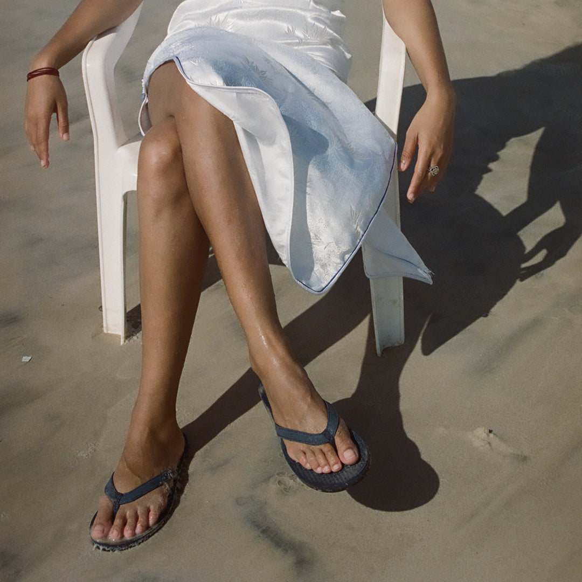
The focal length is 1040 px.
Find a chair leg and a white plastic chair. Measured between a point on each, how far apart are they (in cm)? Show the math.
Chair leg: pixel (387, 285), depth ≈ 170.0 cm
White plastic chair: pixel (125, 174), depth ≈ 168.7 cm
Offset across the image ≈ 46.0 cm
Depth offset = 170.0 - 168.7 = 1.3 cm
Total distance = √(offset across the image² + depth offset²) = √(46.0² + 1.3²) = 46.0 cm
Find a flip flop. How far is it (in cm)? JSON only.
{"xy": [137, 495], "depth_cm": 148.1}
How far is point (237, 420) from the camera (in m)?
1.629
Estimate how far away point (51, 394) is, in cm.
166.7
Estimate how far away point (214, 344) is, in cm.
177.3
